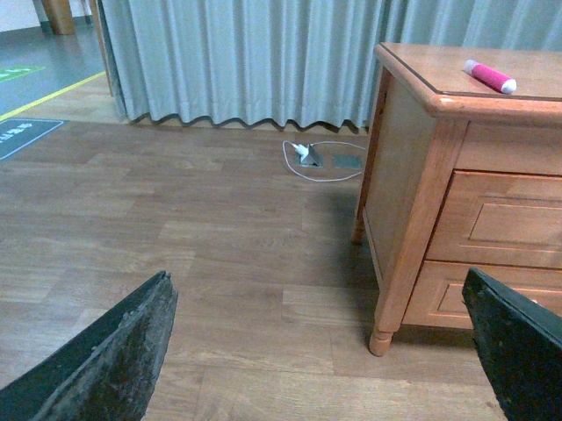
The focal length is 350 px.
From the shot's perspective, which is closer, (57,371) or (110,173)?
(57,371)

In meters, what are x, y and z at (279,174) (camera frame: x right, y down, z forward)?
(-0.004, -0.165, 1.395)

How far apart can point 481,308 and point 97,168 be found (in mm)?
1521

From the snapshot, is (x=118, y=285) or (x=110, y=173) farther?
(x=110, y=173)

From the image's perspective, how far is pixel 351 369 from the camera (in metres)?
0.678

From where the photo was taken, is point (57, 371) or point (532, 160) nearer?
point (57, 371)

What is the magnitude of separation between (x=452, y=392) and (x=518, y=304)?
2.277 feet

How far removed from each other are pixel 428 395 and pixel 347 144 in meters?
1.240

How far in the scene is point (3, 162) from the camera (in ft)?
4.597

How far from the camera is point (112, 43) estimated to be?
5.105 ft

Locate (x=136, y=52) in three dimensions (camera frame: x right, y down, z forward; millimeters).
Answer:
(-666, -757, 1605)

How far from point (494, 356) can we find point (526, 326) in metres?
0.014

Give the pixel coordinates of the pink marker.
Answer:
(490,76)

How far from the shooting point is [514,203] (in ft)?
1.544

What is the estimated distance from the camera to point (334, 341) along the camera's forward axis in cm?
73.6

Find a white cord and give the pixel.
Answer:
[300, 149]

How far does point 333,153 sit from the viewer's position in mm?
1584

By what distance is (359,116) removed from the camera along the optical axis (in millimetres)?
1735

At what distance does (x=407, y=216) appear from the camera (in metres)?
0.507
